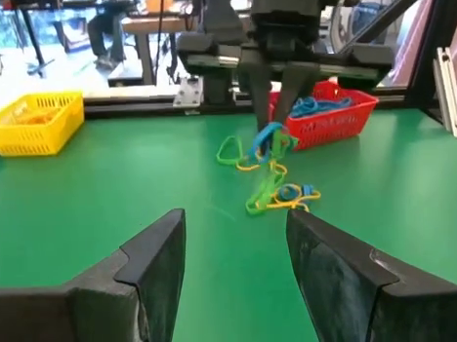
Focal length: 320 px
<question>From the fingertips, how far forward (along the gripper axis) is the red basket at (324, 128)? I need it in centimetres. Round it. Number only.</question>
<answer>35</answer>
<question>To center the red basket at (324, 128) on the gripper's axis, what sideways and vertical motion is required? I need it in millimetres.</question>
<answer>right by 156 and down by 42</answer>
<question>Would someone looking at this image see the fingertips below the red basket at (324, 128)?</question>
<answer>yes</answer>
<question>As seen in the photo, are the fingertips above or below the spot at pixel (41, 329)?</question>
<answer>above</answer>
